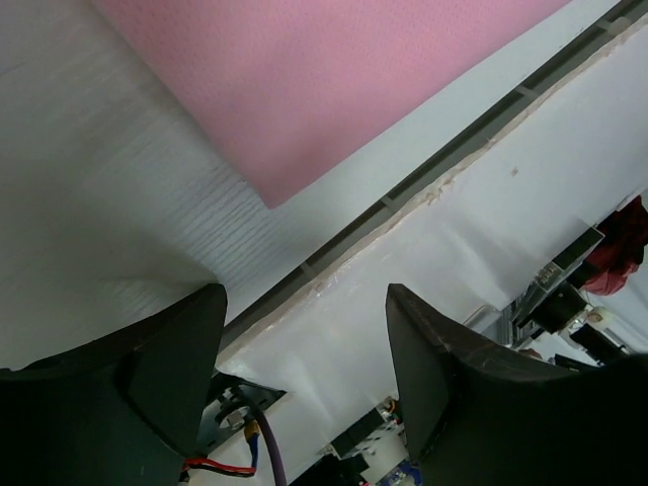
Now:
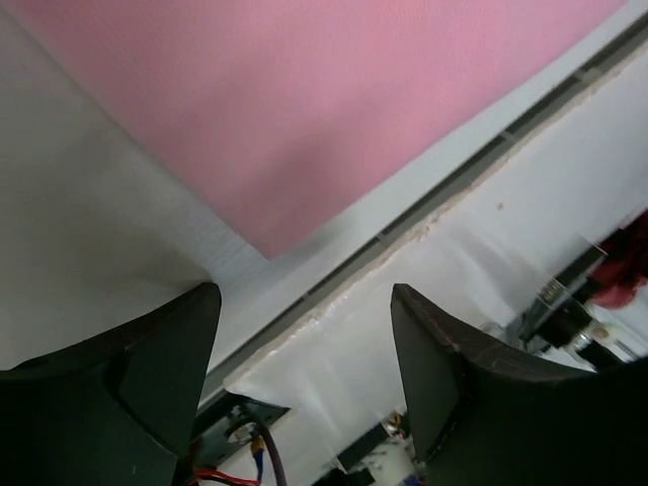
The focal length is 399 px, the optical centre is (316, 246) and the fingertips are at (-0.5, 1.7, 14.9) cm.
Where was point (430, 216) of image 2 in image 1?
[443, 177]
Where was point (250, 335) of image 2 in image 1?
[244, 308]
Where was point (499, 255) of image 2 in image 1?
[495, 241]
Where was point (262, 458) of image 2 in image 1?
[257, 444]
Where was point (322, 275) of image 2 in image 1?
[323, 243]
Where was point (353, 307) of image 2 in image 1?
[357, 278]
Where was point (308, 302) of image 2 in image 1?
[308, 274]
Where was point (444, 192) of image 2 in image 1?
[462, 149]
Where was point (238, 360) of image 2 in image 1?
[233, 336]
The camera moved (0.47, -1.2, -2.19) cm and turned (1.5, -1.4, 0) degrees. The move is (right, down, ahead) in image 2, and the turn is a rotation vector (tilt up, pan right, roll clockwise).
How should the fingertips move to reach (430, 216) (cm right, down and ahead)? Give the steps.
In image 1: (443, 177)
Lens distortion: small
Corrected for the turn = (443, 177) rotated by (-1.5, 1.4, 0) degrees = (453, 187)
Shift in y = 187 - 216 = -29 px
Pixels from centre = 187 - 246 = -59 px
Depth = (focal length * move down - pixels from centre * move ahead) / shift = (399 * (-1.2) - (-59) * (-2.19)) / (-29) = (-478.8 - 129.21) / (-29) = -608.01 / (-29) = 21.0 cm
Right of the camera = (x - centre x) * depth / focal length = (430 - 316) * 21.0 / 399 = 6.0 cm
Down from the camera = (y - centre y) * depth / focal length = (216 - 246) * 21.0 / 399 = -1.6 cm
From the fingertips = (right, down, depth) - fingertips = (6.0, -1.6, 21.0) - (-0.5, 1.7, 14.9) = (6.5, -3.3, 6.1) cm
Would the fingertips close on that exact spot? no
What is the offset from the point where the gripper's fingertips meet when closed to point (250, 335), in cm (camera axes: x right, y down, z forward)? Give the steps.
In image 1: (244, 308)
Lens distortion: small
Corrected for the turn = (244, 308) rotated by (-1.5, 1.4, 0) degrees = (254, 318)
Shift in y = 318 - 335 = -17 px
Pixels from centre = 318 - 246 = 72 px
Depth = (focal length * move down - pixels from centre * move ahead) / shift = (399 * (-1.2) - 72 * (-2.19)) / (-17) = (-478.8 - (-157.68)) / (-17) = -321.12 / (-17) = 18.9 cm
Right of the camera = (x - centre x) * depth / focal length = (250 - 316) * 18.9 / 399 = -3.1 cm
Down from the camera = (y - centre y) * depth / focal length = (335 - 246) * 18.9 / 399 = 4.2 cm
From the fingertips = (right, down, depth) - fingertips = (-3.1, 4.2, 18.9) - (-0.5, 1.7, 14.9) = (-2.6, 2.5, 4.0) cm
Would the fingertips close on that exact spot? no
